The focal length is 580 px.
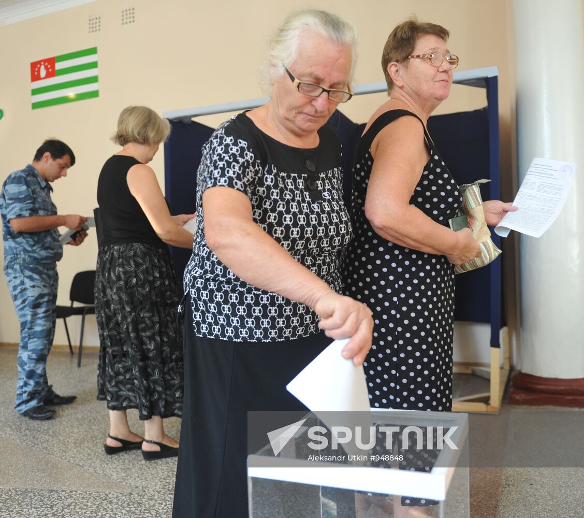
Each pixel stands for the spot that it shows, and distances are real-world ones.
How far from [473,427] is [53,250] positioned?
8.18 feet

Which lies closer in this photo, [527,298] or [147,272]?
[147,272]

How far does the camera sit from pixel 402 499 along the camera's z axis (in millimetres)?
796

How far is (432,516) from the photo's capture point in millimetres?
817

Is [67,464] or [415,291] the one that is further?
[67,464]

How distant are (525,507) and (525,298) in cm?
147

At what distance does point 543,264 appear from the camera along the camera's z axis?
10.1 ft

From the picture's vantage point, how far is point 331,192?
3.92 feet

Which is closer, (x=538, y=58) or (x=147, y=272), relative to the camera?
(x=147, y=272)

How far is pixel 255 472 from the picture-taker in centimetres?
82

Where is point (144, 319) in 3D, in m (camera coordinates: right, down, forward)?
(-0.63, 0.26, 2.51)

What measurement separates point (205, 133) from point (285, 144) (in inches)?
90.1

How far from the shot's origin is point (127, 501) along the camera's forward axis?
211 centimetres

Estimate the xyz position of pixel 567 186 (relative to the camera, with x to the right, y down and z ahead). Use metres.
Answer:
(0.73, -0.19, 1.54)

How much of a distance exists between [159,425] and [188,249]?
972 millimetres

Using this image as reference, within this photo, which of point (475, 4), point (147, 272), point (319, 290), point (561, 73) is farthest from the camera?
point (475, 4)

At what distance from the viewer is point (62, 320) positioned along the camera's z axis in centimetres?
558

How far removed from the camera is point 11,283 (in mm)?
3297

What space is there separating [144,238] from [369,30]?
257cm

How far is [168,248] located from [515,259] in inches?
88.8

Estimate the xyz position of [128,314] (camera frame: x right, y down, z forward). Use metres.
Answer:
(-0.70, 0.24, 2.49)

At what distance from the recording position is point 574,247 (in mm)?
3035

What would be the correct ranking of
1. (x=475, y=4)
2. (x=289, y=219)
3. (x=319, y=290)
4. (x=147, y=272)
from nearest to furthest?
(x=319, y=290), (x=289, y=219), (x=147, y=272), (x=475, y=4)
